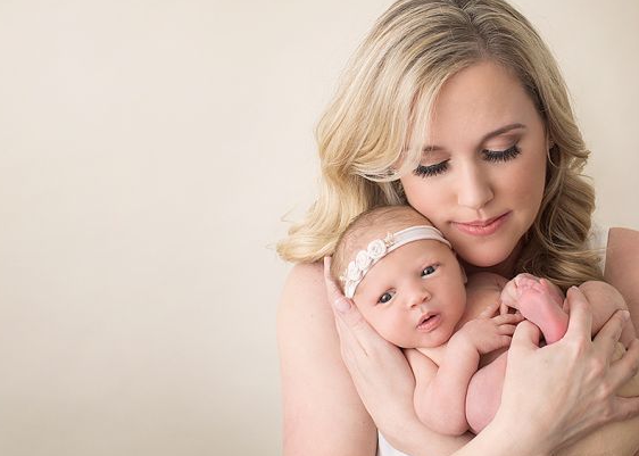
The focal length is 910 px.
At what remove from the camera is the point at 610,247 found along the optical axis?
2.77 metres

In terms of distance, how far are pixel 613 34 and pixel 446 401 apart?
177 centimetres

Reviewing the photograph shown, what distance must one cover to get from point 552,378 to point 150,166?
1950 millimetres

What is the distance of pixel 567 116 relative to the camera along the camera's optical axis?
101 inches

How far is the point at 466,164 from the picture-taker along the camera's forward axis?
2.34 meters

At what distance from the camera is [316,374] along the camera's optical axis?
8.08 feet

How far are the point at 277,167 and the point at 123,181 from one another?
0.61 metres

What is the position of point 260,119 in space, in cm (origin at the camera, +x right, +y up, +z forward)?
(-22, 41, 347)

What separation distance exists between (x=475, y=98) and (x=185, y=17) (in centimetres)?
149

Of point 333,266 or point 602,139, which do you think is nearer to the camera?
point 333,266

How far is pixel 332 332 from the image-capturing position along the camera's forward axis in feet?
8.22

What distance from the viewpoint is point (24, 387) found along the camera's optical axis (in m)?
3.70

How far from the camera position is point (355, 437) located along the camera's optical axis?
7.84ft

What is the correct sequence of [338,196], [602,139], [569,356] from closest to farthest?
1. [569,356]
2. [338,196]
3. [602,139]

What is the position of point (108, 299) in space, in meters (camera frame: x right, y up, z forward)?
(-0.84, -0.28, 3.65)

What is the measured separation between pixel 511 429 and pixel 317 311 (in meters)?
0.68

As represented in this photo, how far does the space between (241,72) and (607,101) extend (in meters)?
1.37

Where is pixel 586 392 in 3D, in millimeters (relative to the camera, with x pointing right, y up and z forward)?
(611, -378, 2097)

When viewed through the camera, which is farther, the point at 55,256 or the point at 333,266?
the point at 55,256

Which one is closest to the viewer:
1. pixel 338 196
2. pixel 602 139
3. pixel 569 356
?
pixel 569 356

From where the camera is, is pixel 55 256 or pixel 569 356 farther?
pixel 55 256

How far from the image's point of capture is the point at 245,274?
3614 millimetres

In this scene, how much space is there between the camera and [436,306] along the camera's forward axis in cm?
225
